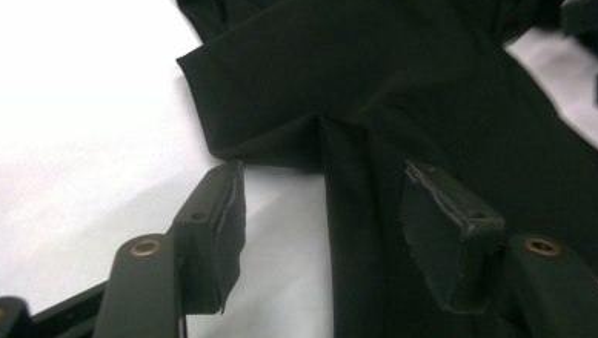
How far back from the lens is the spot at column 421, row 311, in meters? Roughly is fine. 0.10 meters
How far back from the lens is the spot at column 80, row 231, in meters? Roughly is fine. 0.11 meters
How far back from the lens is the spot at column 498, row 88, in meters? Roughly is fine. 0.17 meters
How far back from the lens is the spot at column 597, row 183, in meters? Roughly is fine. 0.15 meters
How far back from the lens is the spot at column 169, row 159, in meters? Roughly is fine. 0.13 meters
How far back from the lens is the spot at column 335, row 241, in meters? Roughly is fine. 0.11 meters
